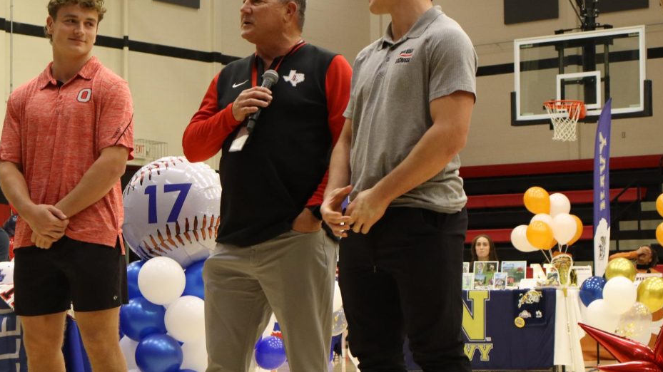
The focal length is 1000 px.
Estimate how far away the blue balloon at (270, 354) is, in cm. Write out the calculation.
Endpoints: (270, 334), (270, 370)
True span ≈ 23.1 cm
Apparent span = 370 − 334 = 36 px
Distance = focal length × true span / apparent span = 1000 × 23.1 / 36 = 641.7 cm
